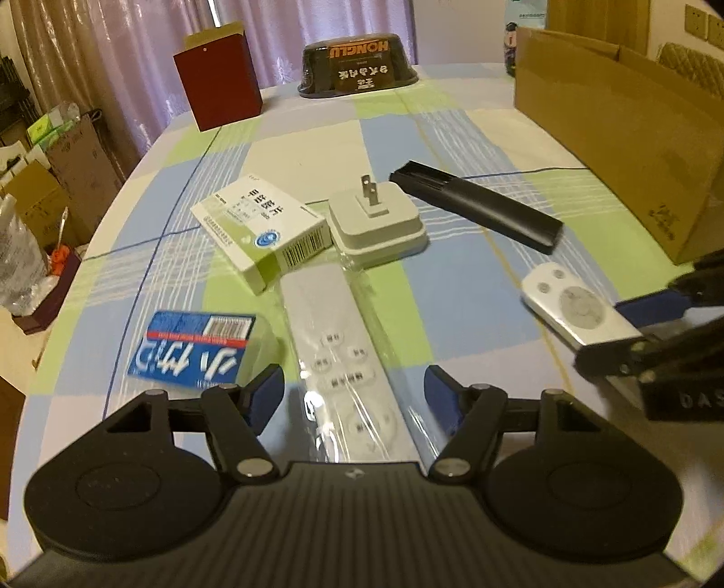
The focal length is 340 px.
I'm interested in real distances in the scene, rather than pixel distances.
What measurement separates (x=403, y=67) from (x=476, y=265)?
1.435 feet

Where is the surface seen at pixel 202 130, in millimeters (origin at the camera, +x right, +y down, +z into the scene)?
(-250, -260, 471)

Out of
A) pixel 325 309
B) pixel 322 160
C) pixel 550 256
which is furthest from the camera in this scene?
pixel 322 160

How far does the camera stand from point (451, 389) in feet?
0.364

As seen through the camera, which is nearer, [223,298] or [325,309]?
[325,309]

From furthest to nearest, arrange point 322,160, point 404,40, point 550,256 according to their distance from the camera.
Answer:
point 404,40, point 322,160, point 550,256

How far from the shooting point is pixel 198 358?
16.0 cm

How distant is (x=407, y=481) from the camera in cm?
5.7

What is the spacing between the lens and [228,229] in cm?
24.2

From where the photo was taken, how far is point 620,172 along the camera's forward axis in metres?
0.236

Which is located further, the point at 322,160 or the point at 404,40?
the point at 404,40

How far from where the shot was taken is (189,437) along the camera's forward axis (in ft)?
0.518

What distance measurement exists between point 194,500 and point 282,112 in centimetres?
53.0

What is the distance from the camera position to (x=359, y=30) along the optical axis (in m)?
1.122

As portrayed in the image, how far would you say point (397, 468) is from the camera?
61 millimetres

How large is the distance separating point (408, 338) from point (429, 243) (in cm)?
8.2

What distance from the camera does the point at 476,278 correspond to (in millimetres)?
212

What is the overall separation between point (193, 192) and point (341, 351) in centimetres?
28.4

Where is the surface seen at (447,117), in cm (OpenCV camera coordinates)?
(11.9, -22.1, 38.4)

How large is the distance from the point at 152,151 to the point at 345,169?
0.381 metres

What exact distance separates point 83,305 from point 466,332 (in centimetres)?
33.3

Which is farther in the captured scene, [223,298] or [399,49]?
[399,49]

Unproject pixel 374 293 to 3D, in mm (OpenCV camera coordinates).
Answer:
(13, 3, 215)
